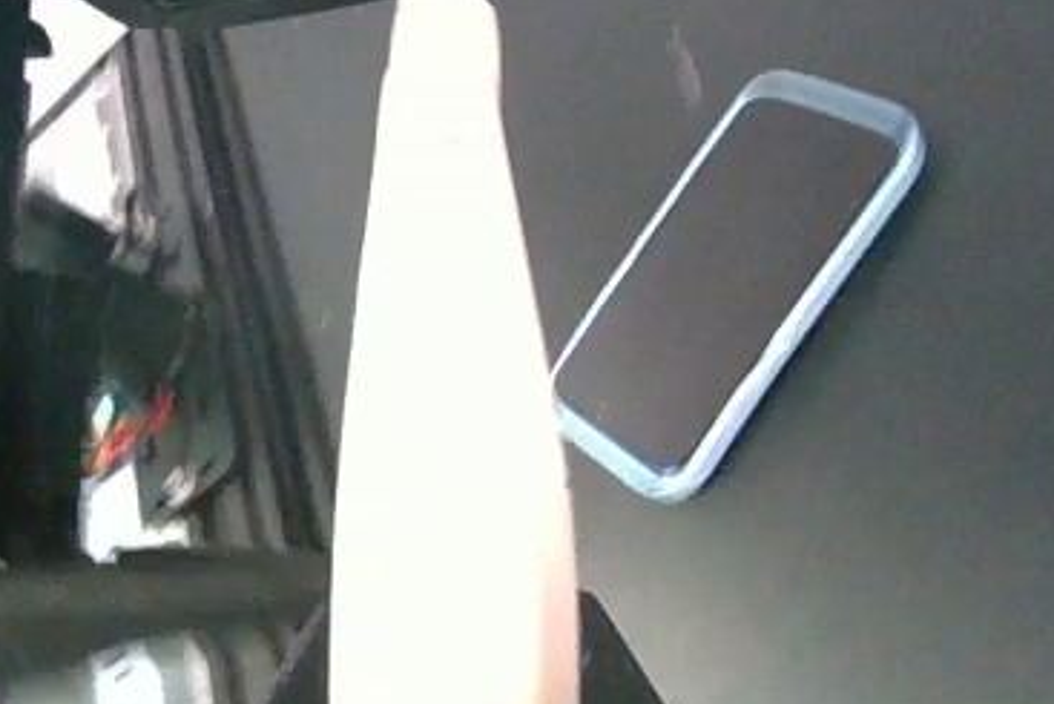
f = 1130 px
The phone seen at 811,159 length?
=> 15.9 cm
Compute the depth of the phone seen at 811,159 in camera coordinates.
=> 39.6 cm
